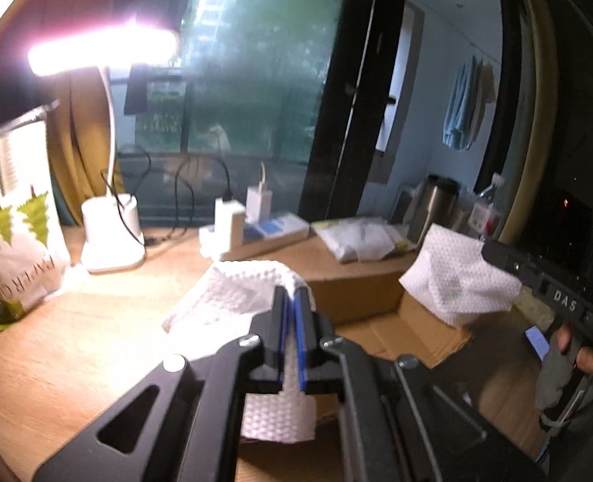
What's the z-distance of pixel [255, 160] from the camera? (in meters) I'd estimate 0.506 meters.
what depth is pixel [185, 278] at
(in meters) I'd say 0.299 meters.
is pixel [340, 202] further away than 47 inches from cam Nope.
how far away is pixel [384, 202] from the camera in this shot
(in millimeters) Its depth is about 2402 millimeters.
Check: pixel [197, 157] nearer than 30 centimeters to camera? Nope.
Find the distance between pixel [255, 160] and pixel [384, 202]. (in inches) I get 85.2 inches.
